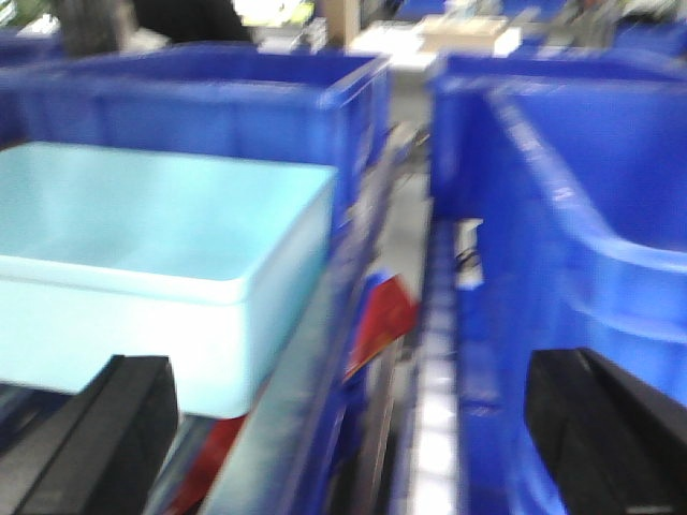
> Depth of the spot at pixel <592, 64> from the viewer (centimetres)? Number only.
78.8
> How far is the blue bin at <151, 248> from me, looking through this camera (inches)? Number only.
22.1
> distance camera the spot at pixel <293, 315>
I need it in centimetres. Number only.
41.7
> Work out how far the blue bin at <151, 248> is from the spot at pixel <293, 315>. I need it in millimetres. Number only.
223
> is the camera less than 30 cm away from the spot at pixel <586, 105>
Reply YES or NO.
NO
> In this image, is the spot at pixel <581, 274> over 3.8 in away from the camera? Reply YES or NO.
YES
